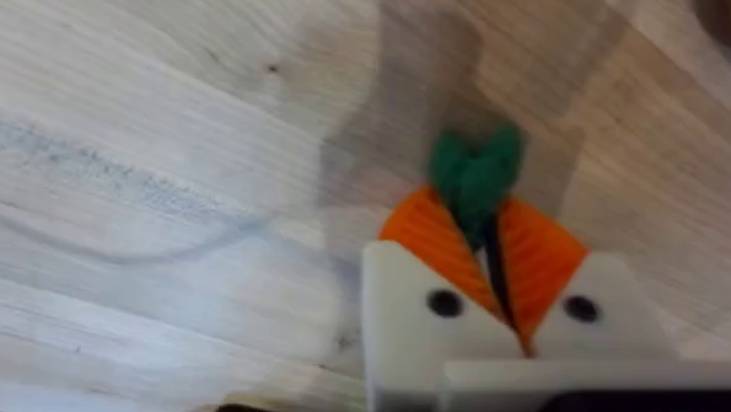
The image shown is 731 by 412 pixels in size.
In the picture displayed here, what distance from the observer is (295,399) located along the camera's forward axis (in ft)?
0.841

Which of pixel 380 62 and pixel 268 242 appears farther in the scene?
pixel 268 242

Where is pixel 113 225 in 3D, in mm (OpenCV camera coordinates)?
(-106, 8, 186)

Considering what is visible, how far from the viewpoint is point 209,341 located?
22.7cm

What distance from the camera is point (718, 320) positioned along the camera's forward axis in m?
0.247

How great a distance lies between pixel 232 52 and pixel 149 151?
5.2cm

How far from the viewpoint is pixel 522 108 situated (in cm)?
17.3

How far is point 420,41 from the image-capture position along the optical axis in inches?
6.16

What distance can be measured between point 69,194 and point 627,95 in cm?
22.2

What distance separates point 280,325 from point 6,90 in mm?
148

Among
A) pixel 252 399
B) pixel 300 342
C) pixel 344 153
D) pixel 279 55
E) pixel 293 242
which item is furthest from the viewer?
pixel 252 399

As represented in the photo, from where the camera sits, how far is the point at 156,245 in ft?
0.633

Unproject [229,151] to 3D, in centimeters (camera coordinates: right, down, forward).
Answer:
(-5.3, -2.1, 17.3)

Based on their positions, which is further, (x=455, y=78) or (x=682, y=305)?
(x=682, y=305)

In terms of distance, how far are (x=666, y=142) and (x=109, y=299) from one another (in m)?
0.253

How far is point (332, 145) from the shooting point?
175 millimetres

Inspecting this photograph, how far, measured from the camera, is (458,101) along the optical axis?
16.9cm

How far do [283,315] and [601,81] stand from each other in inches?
6.74

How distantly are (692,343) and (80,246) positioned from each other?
1.046ft

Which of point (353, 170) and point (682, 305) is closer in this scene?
point (353, 170)

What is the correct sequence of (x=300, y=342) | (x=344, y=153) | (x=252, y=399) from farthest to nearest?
(x=252, y=399) > (x=300, y=342) > (x=344, y=153)

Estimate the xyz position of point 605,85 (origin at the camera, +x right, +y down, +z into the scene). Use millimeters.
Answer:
(90, -45, 171)

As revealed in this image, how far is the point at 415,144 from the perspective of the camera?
177 mm
